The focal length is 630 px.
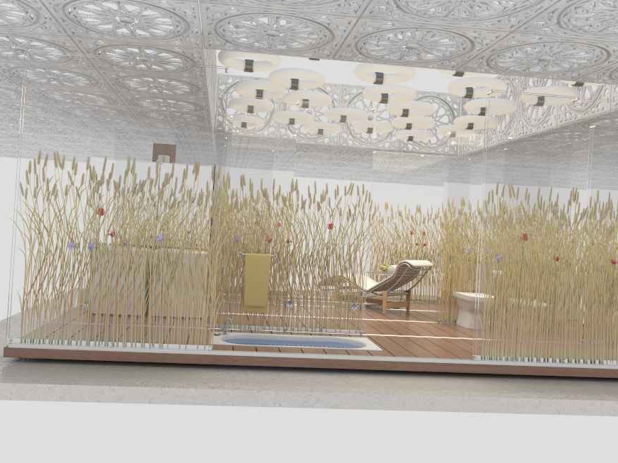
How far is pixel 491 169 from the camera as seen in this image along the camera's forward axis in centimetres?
607

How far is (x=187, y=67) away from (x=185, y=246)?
5.36ft

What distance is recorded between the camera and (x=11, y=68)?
7.02 m

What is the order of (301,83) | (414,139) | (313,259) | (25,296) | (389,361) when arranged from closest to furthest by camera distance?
(25,296) → (389,361) → (313,259) → (301,83) → (414,139)

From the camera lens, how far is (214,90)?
5.71m

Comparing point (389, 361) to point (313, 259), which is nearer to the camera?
point (389, 361)

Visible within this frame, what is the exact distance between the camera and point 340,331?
716cm

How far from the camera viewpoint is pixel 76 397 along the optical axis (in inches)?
194

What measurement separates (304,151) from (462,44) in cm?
231

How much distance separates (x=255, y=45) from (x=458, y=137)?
3913mm

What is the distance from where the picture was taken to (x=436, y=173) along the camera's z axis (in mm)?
11181

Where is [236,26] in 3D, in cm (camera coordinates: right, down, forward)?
(-68, -192, 584)

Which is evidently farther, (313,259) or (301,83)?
(301,83)

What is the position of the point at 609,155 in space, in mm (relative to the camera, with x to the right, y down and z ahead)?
(2942, -746, 6235)

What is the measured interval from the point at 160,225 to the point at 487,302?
10.4ft

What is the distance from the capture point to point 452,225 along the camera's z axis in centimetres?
863

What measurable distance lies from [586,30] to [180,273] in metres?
3.89

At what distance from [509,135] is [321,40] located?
208 cm

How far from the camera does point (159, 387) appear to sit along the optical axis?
501cm

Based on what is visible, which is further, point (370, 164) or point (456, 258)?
point (456, 258)

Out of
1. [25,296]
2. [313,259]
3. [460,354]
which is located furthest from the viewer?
[313,259]

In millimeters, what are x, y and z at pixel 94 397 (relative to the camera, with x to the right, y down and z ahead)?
(-1692, 1306, 4936)

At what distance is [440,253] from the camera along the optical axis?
8.68m
